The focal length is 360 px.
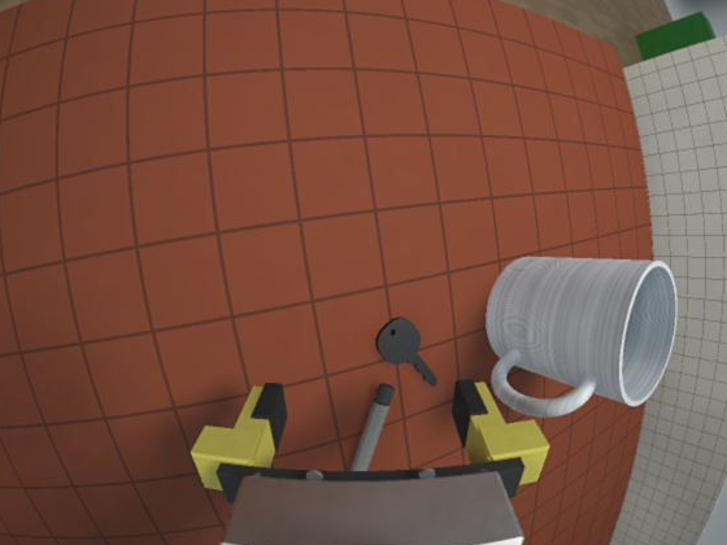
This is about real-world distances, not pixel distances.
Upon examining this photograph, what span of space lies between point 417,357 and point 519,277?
87mm

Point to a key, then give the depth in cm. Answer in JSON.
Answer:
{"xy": [403, 347], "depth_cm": 21.8}

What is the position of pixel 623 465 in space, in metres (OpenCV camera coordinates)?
(0.361, 0.274, 0.366)

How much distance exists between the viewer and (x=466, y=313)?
238mm

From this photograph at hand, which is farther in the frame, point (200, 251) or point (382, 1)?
point (382, 1)

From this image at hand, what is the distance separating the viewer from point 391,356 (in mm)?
215

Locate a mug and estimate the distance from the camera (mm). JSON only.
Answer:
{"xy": [582, 328], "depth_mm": 167}

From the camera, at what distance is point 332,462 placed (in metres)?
0.210

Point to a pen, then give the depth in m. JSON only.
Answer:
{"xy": [373, 427], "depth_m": 0.207}

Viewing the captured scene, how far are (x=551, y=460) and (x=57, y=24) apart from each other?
527 mm

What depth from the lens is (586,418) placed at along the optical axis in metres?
0.308

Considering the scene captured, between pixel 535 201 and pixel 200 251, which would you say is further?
pixel 535 201

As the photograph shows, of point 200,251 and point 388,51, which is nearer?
point 200,251

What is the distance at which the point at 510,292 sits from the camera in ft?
0.743

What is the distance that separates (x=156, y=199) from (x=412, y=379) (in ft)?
0.608

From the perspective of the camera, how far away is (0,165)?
0.413 ft

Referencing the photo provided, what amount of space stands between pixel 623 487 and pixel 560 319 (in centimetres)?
45.4

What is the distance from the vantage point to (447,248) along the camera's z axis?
22.9 centimetres

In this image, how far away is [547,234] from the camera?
10.38 inches

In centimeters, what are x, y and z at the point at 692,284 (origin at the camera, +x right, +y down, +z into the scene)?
(47.1, 2.3, 36.9)
